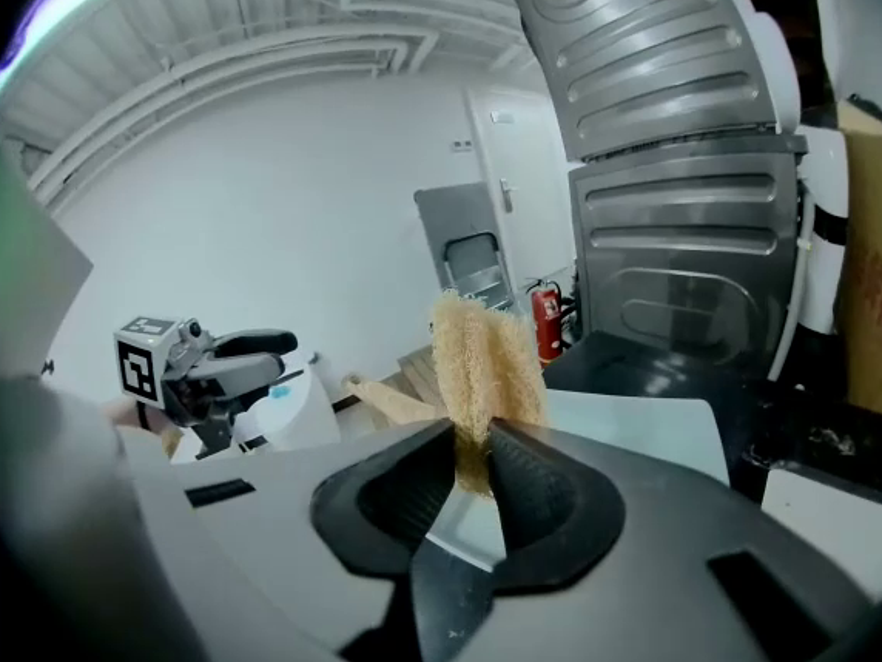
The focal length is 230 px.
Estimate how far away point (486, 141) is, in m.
1.950
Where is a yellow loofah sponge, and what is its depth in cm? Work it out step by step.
Location: (486, 357)
Endpoints: (442, 398), (542, 378)
Span in the image = √((542 - 442)² + (398 - 378)²) = 102 px
Physical span ≈ 5.0 cm
Depth = focal length × physical span / span in the image = 230 × 5.0 / 102 = 11.3 cm
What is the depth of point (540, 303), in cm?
101.7
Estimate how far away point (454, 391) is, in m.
0.107
